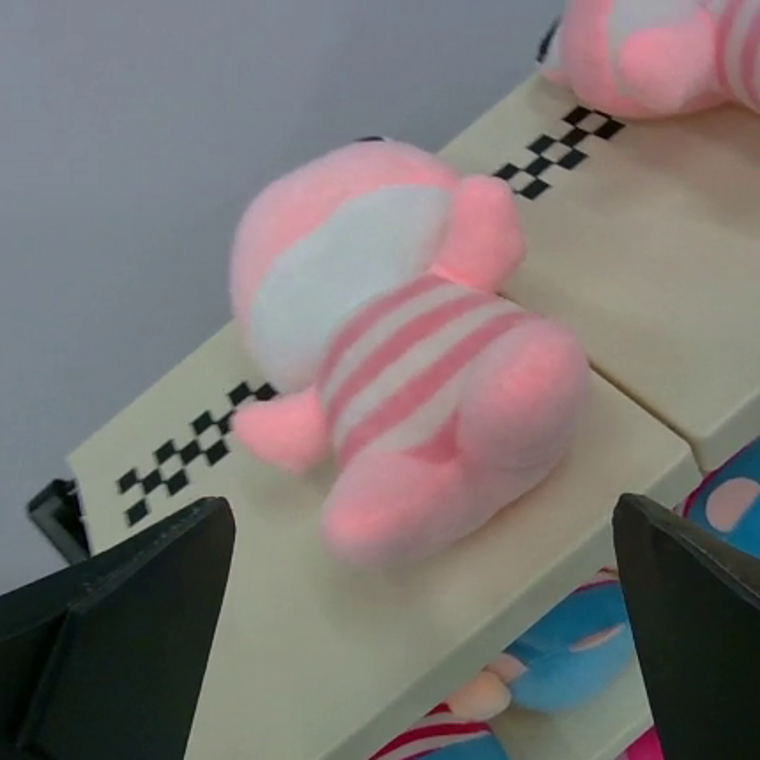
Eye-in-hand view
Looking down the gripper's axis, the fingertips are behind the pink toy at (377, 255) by 123 mm.
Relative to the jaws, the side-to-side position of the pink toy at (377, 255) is 16 mm to the left.
